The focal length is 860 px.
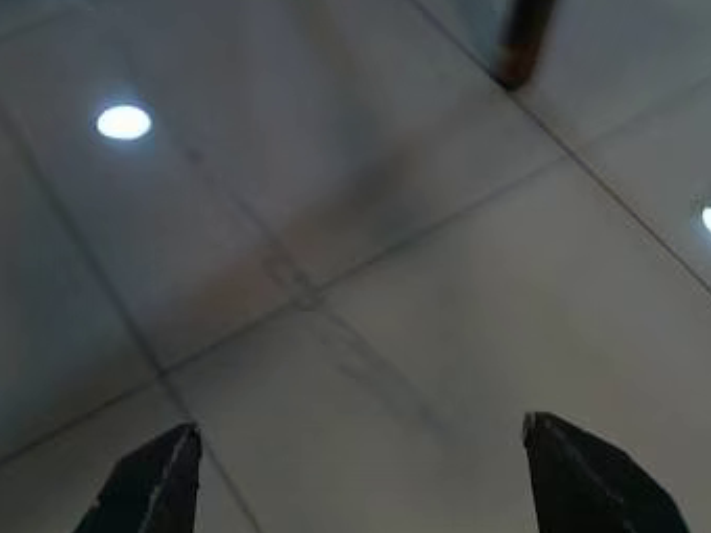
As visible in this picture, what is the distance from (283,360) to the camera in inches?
33.07

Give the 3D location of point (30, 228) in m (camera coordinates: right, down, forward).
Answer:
(-0.351, -0.041, 0.906)

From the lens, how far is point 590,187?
3.172 ft

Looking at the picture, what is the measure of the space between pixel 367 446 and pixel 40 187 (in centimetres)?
46.4

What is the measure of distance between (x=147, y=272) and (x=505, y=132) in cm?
43.5

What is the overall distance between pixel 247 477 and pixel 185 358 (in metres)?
0.139

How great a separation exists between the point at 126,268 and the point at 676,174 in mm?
612

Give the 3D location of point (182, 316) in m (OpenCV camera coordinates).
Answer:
(-0.176, 0.051, 0.859)

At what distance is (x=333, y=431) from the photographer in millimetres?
804

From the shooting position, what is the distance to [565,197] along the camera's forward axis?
958 mm

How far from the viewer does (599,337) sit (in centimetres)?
86.7

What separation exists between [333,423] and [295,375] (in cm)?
6.2

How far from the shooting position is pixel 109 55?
1050mm

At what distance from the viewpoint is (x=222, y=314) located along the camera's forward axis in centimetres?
86.3

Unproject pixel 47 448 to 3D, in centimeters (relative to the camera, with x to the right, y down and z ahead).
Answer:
(-29.5, 17.3, 78.5)

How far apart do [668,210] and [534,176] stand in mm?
147

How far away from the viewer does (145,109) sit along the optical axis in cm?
100.2

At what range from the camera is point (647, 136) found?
101.1 centimetres
